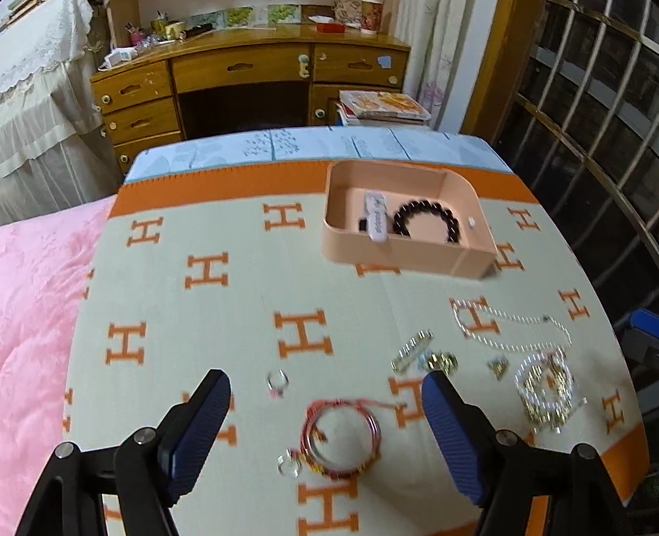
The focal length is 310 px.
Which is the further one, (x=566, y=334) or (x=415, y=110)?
(x=415, y=110)

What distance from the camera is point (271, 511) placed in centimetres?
17.0

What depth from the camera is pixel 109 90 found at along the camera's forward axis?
779mm

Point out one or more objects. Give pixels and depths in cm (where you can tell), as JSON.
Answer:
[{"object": "small silver ring", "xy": [288, 465]}, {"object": "pink-stone ring", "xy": [276, 383]}, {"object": "red cord bracelet", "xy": [341, 438]}, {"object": "black bead bracelet", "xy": [426, 217]}, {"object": "orange-and-cream blanket", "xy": [234, 316], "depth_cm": 26.8}, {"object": "peach tray", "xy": [406, 257], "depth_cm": 29.7}]

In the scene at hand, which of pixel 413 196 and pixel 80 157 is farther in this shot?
pixel 80 157

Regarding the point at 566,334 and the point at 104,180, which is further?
the point at 104,180

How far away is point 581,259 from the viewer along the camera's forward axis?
0.58 meters

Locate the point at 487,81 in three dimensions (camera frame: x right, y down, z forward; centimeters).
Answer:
(48.6, -58.8, 72.7)

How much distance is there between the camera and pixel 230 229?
33.3 cm

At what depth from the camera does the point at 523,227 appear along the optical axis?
38.0 cm

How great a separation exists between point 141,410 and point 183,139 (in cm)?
114.4

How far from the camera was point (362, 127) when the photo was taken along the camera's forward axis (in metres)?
0.51

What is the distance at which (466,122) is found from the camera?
89.2 centimetres

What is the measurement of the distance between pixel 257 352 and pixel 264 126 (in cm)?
131.0

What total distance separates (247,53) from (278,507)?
1154mm

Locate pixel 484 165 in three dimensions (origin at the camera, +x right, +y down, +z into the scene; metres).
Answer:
(0.276, -0.188, 0.475)

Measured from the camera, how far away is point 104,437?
0.598ft

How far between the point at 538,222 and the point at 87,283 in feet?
2.05
